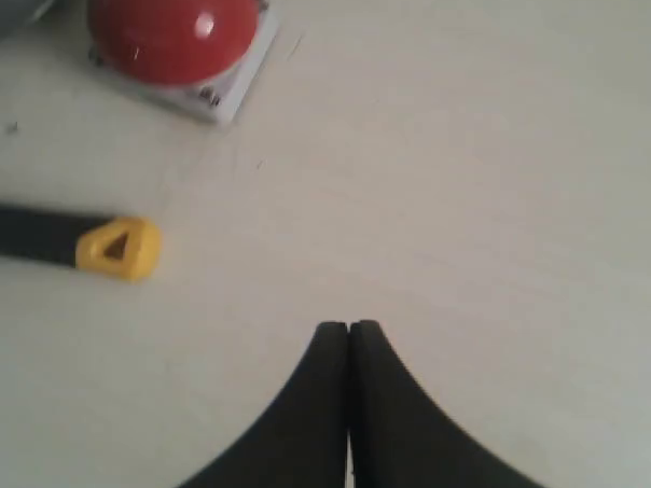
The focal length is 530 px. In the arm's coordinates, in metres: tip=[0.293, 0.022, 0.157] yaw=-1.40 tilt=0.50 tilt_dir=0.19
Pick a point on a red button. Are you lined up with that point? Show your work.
Red button: at (166, 29)
Spot straight below the gripper: (342, 317)
Offset right in the picture ≈ -0.090 m
Offset up in the picture ≈ 0.141 m
Picture right, in the arm's axes = (cos(yaw), sin(yaw)) = (cos(-1.40), sin(-1.40)) = (0.170, -0.985)
Picture up, in the arm's axes = (-sin(yaw), cos(yaw)) = (0.985, 0.170)
Move = offset right * picture right + offset up * picture up = -0.090 * (0.170, -0.985) + 0.141 * (0.985, 0.170) = (0.124, 0.113) m
Goal = tip + move = (0.293, 0.022) + (0.124, 0.113) = (0.417, 0.135) m
Length of the move = sqrt(0.124^2 + 0.113^2) = 0.168 m
Lined up (within 0.02 m)? 0.168 >= 0.02, so no
